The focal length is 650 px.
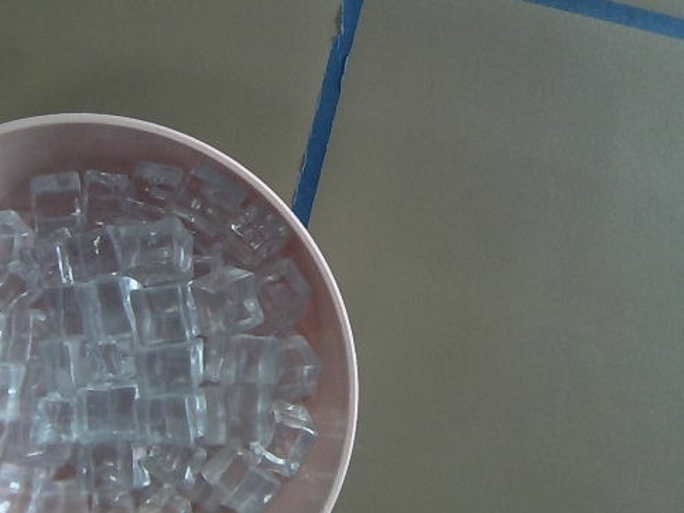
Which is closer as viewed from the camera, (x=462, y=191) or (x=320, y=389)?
(x=320, y=389)

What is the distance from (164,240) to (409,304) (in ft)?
0.419

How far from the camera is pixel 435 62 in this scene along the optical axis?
326mm

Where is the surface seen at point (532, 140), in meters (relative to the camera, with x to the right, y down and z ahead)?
(0.096, -0.059, 0.328)

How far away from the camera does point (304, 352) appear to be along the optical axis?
0.960 feet

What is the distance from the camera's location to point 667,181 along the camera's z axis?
32.8 centimetres

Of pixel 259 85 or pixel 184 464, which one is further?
pixel 259 85

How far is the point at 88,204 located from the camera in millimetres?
282

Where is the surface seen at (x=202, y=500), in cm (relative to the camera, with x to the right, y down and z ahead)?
(-6.2, 10.9, 29.9)

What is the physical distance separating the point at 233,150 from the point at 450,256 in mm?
122

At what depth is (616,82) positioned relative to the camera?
0.325 meters

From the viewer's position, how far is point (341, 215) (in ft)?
1.090

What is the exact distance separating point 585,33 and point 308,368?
215mm

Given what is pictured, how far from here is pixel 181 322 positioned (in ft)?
0.901

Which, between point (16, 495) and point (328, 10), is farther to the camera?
point (328, 10)

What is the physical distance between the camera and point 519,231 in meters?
0.331

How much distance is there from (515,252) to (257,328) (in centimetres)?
13.7

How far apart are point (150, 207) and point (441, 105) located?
0.151m

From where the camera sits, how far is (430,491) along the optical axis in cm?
34.0

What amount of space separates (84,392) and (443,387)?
0.559ft

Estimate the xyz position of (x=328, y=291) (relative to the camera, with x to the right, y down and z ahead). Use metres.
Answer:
(-0.005, 0.013, 0.243)
